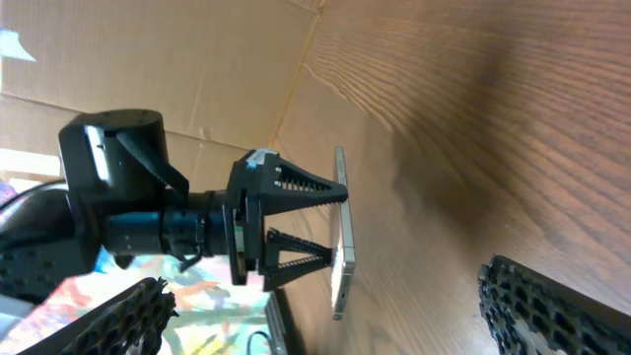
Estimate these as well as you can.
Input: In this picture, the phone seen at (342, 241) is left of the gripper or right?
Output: right
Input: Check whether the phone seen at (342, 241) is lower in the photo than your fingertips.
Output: no
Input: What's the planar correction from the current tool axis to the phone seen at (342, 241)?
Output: right 0.9 in, down 2.9 in
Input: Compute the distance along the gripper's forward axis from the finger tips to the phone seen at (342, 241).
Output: approx. 5.1 in
